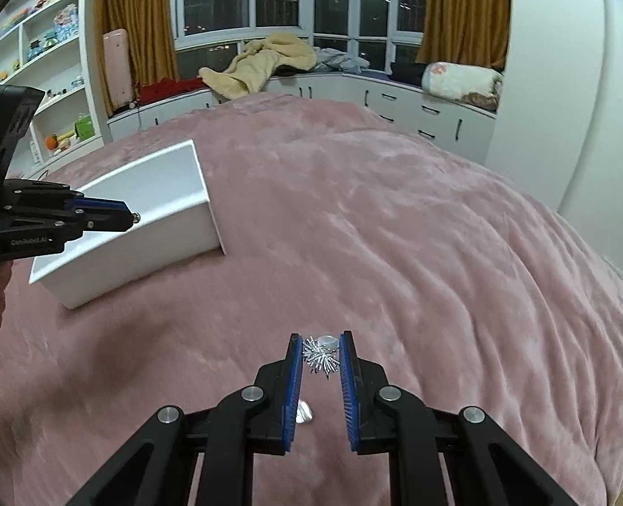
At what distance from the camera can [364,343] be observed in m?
0.248

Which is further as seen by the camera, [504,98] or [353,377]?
[504,98]

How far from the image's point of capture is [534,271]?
0.947ft

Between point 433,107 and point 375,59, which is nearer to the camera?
point 433,107

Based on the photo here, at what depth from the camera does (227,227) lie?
398 millimetres

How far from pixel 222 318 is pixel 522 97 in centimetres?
116.5

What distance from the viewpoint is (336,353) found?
0.380 ft

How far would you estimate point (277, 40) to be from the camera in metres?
1.698

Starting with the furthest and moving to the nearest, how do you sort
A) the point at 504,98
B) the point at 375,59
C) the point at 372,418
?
the point at 375,59 > the point at 504,98 > the point at 372,418

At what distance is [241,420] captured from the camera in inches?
2.34

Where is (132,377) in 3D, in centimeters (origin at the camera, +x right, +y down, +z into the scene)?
(-19.1, 12.7, 22.3)

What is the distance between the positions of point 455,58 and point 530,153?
3.987 feet

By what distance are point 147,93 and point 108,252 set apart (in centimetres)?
176.7

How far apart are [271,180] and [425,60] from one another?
2074mm

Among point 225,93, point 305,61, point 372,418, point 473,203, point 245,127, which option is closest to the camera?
point 372,418

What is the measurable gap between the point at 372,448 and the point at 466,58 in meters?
2.230

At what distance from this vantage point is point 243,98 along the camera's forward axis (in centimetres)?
110.0

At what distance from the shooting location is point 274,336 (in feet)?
0.862

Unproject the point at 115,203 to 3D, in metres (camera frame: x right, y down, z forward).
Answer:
(-0.165, -0.044, 0.186)

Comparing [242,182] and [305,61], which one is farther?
[305,61]

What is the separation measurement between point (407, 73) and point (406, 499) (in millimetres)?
2030

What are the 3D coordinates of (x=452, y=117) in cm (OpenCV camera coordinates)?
(79.0, -79.0, 127.7)

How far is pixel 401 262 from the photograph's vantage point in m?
0.330
